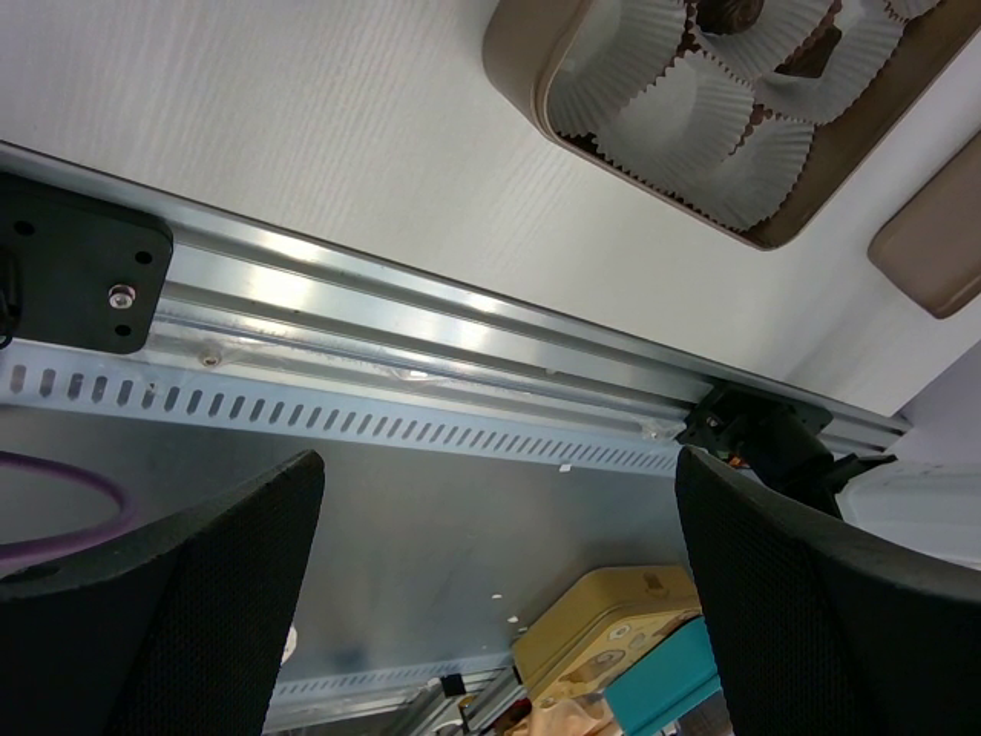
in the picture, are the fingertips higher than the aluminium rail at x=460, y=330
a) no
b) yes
a
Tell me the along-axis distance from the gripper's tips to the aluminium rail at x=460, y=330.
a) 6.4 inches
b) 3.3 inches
a
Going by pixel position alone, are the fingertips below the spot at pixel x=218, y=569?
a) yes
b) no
b
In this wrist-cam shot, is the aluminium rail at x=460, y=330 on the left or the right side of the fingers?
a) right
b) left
b
